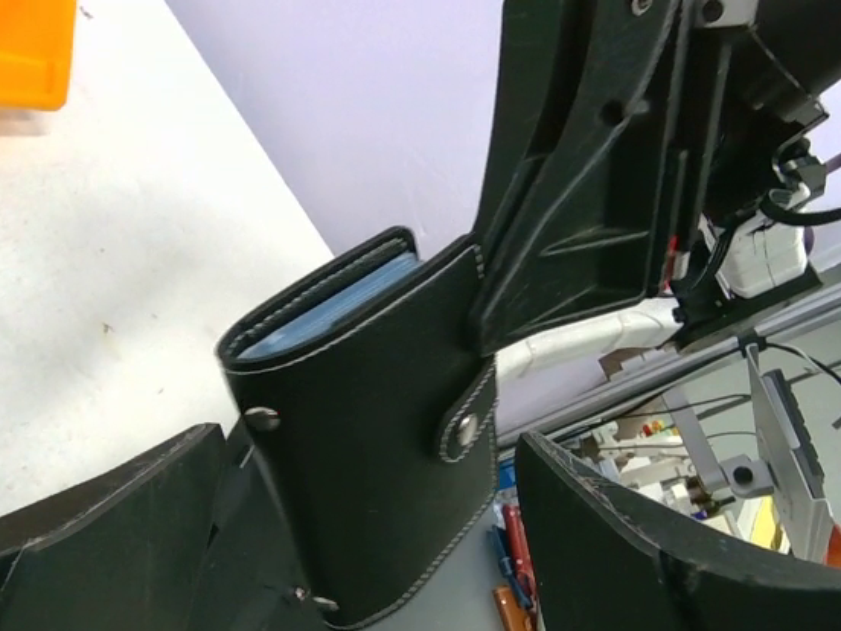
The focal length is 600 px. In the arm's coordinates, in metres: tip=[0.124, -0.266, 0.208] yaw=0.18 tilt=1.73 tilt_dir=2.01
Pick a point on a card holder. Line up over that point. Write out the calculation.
Card holder: at (364, 392)
Spot straight below the gripper: (315, 466)
Error right in the image ≈ -0.007 m, after correcting for the viewing angle (in raw pixels, the point is right of the landing spot)
Error up in the image ≈ 0.009 m
Image right, in the arm's axes = (cos(yaw), sin(yaw)) = (cos(0.18), sin(0.18)) = (0.984, 0.179)
Image up, in the arm's axes = (-sin(yaw), cos(yaw)) = (-0.179, 0.984)
Move = error right × image right + error up × image up = -0.007 × (0.984, 0.179) + 0.009 × (-0.179, 0.984) = (-0.008, 0.008) m
Goal = tip + move = (0.124, -0.266) + (-0.008, 0.008) = (0.116, -0.258) m
Length of the move = √((-0.008)² + 0.008²) = 0.011 m
Lined up before the move (within 0.02 m)? 0.011 < 0.02, so yes
